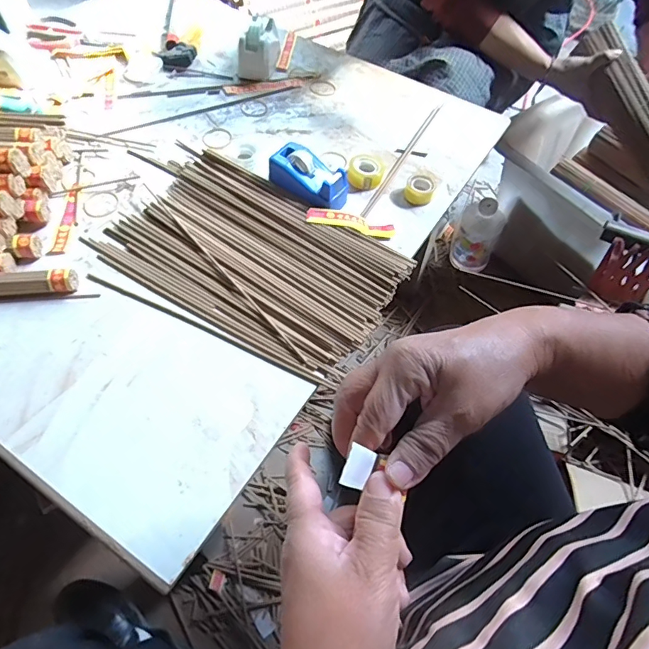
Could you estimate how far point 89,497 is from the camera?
380mm

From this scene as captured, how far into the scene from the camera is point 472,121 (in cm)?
71.3

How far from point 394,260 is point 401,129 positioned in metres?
0.27

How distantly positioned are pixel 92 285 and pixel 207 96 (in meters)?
0.39

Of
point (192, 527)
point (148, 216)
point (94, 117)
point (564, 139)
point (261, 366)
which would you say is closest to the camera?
point (192, 527)

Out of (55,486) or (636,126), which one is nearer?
(55,486)

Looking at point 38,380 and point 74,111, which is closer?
point 38,380

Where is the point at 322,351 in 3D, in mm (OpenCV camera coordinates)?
(-3, 28, 466)

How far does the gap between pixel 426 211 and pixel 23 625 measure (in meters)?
0.85

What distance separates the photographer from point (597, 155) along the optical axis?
3.202 ft

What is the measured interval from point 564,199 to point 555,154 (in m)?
0.25

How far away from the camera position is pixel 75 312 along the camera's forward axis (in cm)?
48.1

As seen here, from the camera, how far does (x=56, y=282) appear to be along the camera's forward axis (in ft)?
1.56

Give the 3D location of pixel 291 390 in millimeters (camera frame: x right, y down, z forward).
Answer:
(-33, 65, 447)

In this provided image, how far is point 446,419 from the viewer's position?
9.18 inches

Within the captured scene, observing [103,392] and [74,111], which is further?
[74,111]

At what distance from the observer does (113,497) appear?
0.38 meters

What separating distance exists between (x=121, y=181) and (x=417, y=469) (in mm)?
546

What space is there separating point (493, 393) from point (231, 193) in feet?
1.46

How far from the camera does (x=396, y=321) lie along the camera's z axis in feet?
3.32

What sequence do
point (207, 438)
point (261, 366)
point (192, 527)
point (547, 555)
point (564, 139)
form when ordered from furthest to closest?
point (564, 139), point (261, 366), point (207, 438), point (192, 527), point (547, 555)

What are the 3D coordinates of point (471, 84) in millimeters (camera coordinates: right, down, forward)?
(258, -421, 789)

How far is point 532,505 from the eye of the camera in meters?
0.43
